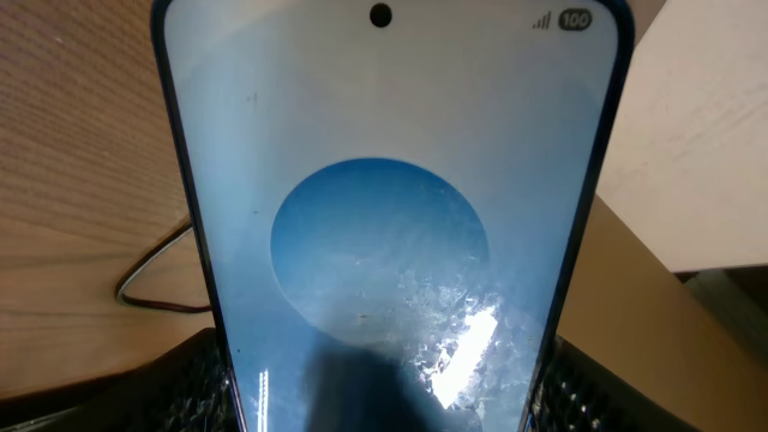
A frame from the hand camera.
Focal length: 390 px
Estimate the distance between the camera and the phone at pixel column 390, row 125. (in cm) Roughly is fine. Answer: About 6 centimetres.
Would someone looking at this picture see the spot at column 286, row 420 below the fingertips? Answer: Yes.
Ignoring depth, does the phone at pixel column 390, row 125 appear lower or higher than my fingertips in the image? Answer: Higher.
